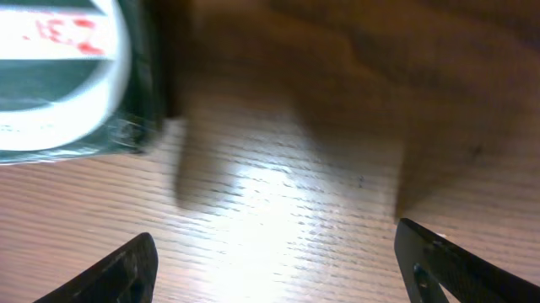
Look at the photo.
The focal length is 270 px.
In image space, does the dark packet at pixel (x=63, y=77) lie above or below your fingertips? above
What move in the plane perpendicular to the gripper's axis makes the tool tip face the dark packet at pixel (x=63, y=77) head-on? left: 4.8cm; up: 6.0cm
